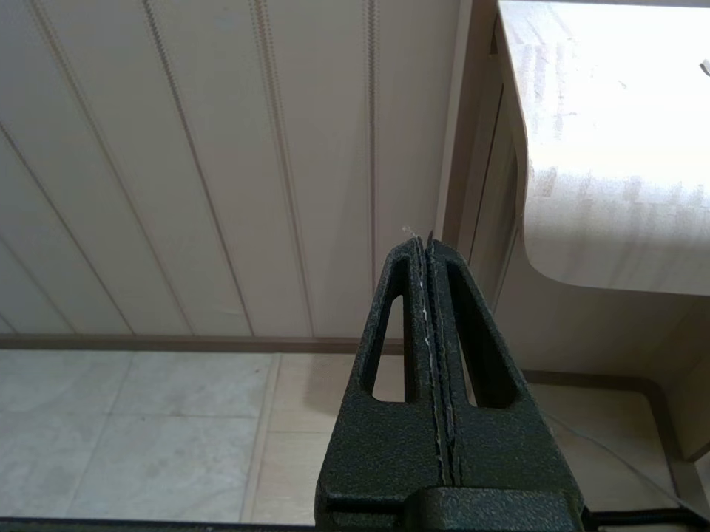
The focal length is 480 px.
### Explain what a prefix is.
A prefix is a group of letters added to the start of a word to change its meaning.

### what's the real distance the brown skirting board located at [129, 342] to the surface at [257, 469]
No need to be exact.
The surface at [257, 469] lies at a distance from the brown skirting board located at [129, 342] of about 38 cm.

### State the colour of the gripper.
Black

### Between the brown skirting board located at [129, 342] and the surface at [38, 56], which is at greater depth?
Between the surface at [38, 56] and the brown skirting board located at [129, 342], the one that lies farther from the camera is the brown skirting board located at [129, 342].

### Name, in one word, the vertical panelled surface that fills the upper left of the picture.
Wall

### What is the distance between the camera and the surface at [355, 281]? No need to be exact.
The surface at [355, 281] appears at a camera distance of 83 cm.

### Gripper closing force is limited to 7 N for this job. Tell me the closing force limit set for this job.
7 N

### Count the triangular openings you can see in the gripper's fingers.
Two

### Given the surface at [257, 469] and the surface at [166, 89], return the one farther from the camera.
Seen from the camera, of the surface at [257, 469] and the surface at [166, 89] the further one is the surface at [257, 469].

